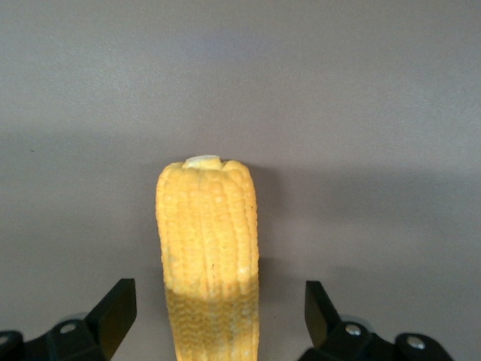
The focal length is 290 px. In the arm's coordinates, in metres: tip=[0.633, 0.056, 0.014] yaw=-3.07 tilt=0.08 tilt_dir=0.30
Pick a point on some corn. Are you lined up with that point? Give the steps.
Corn: pixel (206, 207)
Where the gripper would land: (223, 287)
Gap right in the image ≈ -0.002 m
Gap up in the image ≈ 0.052 m
Image right, in the arm's axes = (cos(yaw), sin(yaw)) = (cos(-3.07), sin(-3.07)) = (-0.997, -0.072)
Image up, in the arm's axes = (-sin(yaw), cos(yaw)) = (0.072, -0.997)
Move = gap right * image right + gap up * image up = -0.002 * (-0.997, -0.072) + 0.052 * (0.072, -0.997) = (0.006, -0.052) m
Target = tip + move = (0.633, 0.056) + (0.006, -0.052) = (0.639, 0.004) m
Distance to move = sqrt(0.006^2 + (-0.052)^2) = 0.052 m
Lined up (within 0.02 m)? 0.052 >= 0.02, so no
